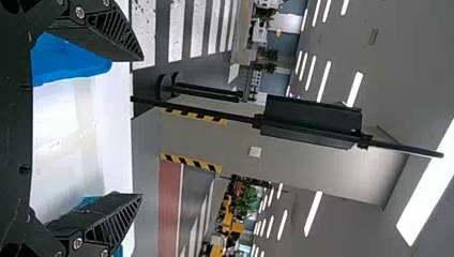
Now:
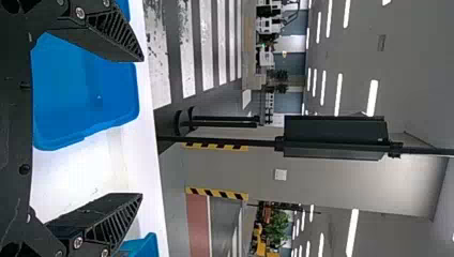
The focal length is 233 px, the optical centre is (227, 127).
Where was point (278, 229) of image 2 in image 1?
[247, 203]
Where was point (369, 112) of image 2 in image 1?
[349, 103]
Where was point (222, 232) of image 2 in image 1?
[192, 199]
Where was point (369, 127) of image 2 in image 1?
[346, 118]
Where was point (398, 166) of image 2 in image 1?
[364, 157]
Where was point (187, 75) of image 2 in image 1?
[175, 38]
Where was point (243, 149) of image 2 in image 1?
[222, 122]
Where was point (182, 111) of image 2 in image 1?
[165, 76]
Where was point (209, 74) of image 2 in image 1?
[198, 41]
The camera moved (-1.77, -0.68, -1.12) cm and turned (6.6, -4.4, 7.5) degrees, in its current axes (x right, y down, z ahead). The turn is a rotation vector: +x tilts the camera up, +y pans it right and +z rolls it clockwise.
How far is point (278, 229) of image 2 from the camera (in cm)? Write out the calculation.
Match in image 1: (247, 203)
Lens distortion: small
With the camera's turn undone = (247, 203) rotated by (-6.6, 4.4, -7.5) degrees = (279, 230)
Parallax in x = 279 - 278 = 1 px, too small to triangulate
Depth by eye ≈ 1085.0 cm
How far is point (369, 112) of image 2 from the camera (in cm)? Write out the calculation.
Match in image 1: (349, 103)
Lens distortion: small
With the camera's turn undone = (349, 103) rotated by (-6.6, 4.4, -7.5) degrees = (369, 112)
Parallax in x = 369 - 369 = 0 px, too small to triangulate
Depth by eye ≈ 400.2 cm
